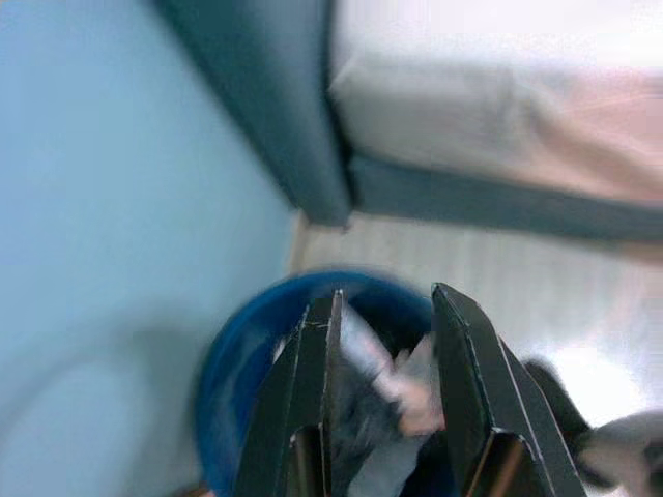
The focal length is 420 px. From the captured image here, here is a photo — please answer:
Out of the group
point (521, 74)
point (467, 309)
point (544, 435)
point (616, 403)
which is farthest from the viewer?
point (616, 403)

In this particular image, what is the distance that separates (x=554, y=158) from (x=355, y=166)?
0.23 metres

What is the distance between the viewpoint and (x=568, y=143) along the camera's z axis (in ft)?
1.33

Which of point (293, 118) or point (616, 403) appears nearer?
point (293, 118)

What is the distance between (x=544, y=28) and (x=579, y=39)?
1.26 inches

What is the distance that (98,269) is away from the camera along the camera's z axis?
1.088ft

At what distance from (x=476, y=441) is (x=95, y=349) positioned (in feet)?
1.15

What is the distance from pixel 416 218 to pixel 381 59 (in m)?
0.36

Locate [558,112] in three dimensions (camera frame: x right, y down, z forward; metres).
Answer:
(0.204, -0.124, 0.385)

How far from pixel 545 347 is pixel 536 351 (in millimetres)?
16

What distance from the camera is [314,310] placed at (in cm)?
9.7

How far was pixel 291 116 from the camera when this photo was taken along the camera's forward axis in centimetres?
44.3

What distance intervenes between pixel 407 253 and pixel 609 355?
34.4cm

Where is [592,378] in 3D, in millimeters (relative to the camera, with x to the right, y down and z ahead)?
(388, 195, 640)

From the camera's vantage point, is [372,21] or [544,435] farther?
[372,21]

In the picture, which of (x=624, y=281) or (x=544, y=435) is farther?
(x=624, y=281)

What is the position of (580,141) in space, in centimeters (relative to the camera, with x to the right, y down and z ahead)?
(23.3, -10.2, 40.2)

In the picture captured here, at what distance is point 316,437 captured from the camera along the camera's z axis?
70 mm

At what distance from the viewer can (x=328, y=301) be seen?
101mm

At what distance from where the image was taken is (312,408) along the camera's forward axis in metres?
0.07

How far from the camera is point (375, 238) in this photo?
2.514 feet

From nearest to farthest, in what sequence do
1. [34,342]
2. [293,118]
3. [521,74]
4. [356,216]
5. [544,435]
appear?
[544,435], [34,342], [521,74], [293,118], [356,216]

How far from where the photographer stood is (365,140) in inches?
19.18
